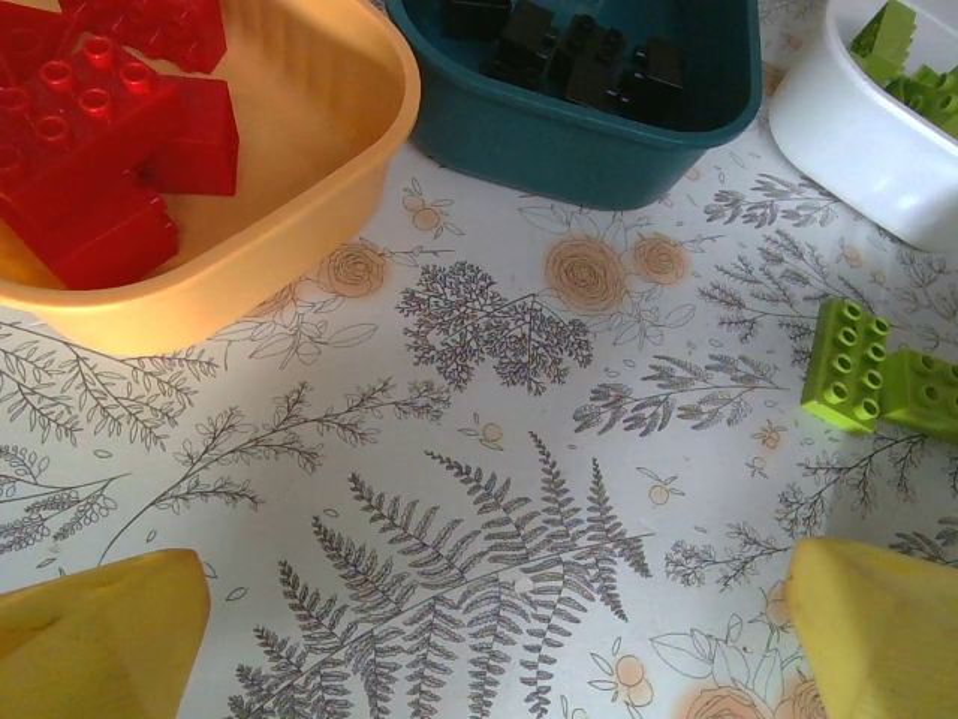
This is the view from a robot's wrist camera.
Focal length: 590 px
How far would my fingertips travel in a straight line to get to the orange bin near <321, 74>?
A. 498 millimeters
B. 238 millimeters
B. 238 millimeters
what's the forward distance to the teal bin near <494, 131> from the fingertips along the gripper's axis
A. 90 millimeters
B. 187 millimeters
B. 187 millimeters
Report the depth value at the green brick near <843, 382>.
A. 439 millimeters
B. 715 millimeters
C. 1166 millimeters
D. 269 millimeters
D. 269 millimeters
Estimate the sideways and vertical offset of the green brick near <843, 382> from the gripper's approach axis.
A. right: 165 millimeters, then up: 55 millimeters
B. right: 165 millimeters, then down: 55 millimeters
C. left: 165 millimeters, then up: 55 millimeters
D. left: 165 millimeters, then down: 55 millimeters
B. right: 165 millimeters, then down: 55 millimeters
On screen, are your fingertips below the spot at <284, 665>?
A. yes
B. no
B. no
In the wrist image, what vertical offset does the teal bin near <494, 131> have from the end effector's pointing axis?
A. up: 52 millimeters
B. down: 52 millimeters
A. up: 52 millimeters
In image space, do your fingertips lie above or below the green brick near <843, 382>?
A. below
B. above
A. below
